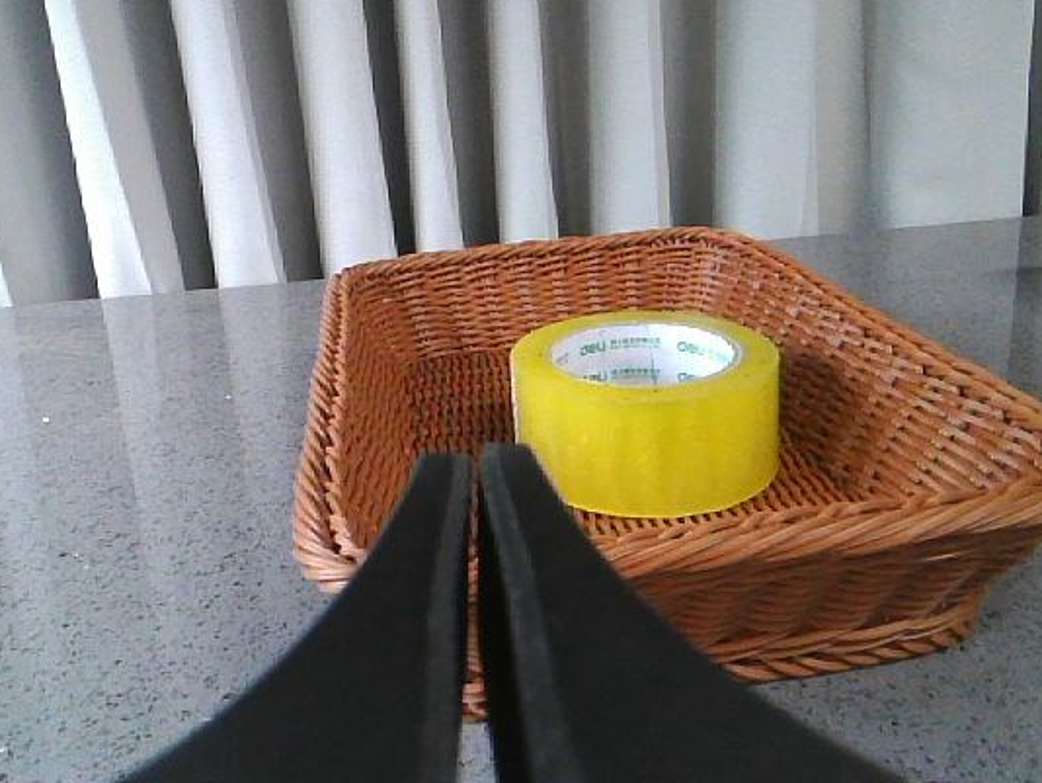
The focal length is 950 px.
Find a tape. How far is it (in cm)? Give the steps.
Location: (646, 412)
Endpoints: (514, 414), (777, 414)
Span in the image = 777 - 514 = 263 px
Physical span ≈ 10.4 cm
Depth = focal length · physical span / span in the image = 950 · 10.4 / 263 = 37.6 cm
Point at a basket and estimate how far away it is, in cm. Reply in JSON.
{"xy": [1017, 434], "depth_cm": 31.3}
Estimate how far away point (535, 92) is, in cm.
75.9
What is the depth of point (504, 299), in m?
0.562
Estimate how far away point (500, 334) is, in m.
0.559
